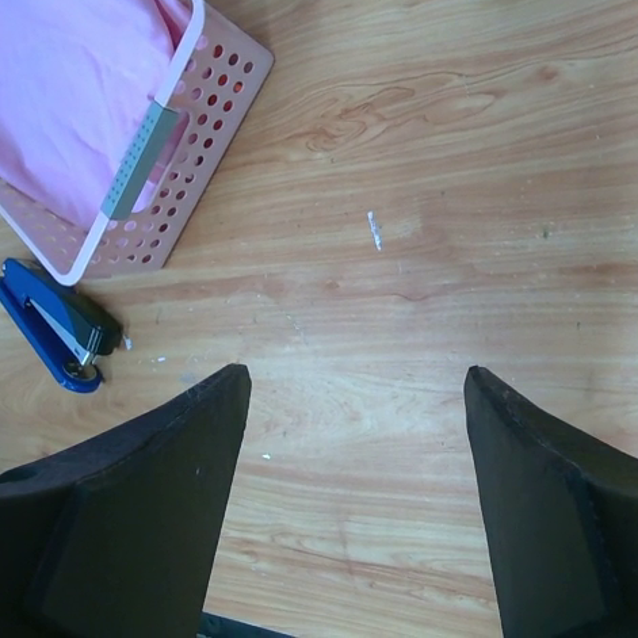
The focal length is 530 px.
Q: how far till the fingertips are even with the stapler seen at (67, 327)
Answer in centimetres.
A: ~19.6 centimetres.
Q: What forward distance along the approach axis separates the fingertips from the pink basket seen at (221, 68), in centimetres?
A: ~25.2 centimetres.
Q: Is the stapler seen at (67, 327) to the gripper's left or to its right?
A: Left.
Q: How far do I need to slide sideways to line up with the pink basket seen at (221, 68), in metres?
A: Left by 0.094 metres.
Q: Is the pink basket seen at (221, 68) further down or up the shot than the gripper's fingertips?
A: Up.
